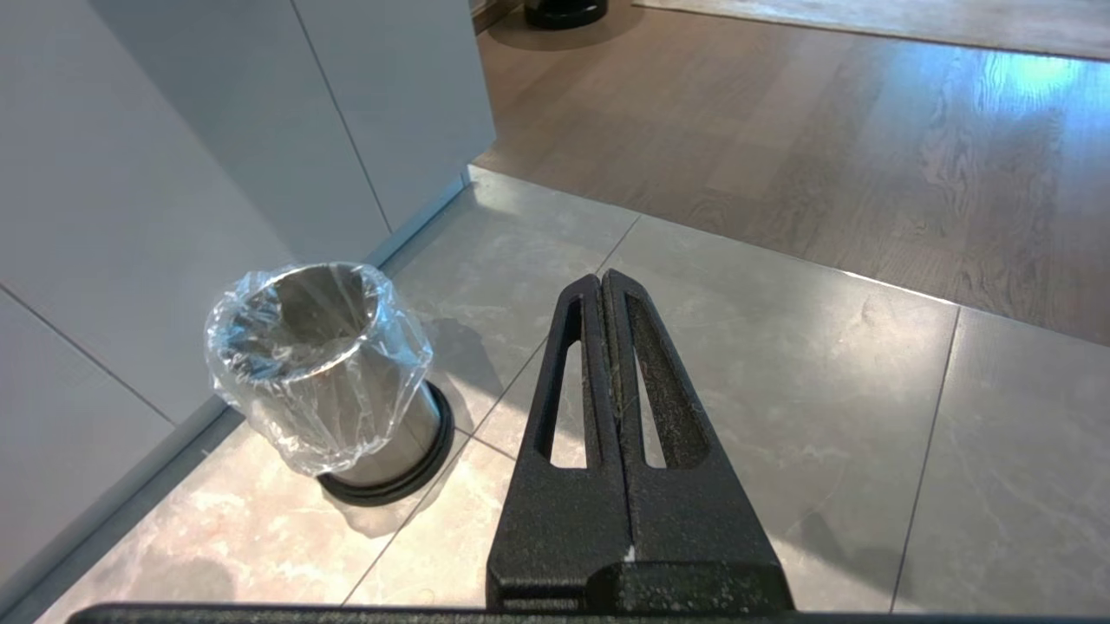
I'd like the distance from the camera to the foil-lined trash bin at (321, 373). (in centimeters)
61.0 centimeters
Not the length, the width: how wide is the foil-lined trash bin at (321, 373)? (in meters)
0.217 meters
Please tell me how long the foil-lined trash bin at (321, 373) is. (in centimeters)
37.3 centimeters
